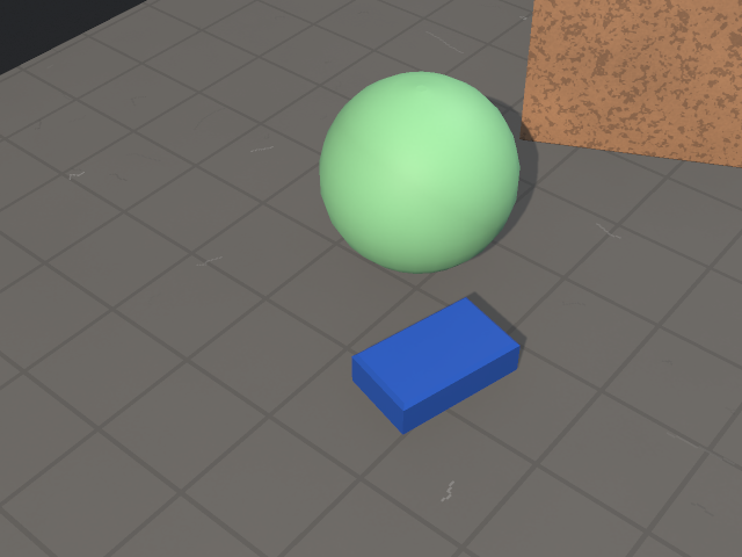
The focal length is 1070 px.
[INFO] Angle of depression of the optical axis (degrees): 43
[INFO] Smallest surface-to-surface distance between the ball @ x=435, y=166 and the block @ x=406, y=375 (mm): 9
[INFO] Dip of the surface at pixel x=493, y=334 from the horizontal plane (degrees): 1
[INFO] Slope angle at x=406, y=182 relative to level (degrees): 60
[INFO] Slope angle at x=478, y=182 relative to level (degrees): 63
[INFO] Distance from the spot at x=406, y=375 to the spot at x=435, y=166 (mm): 47
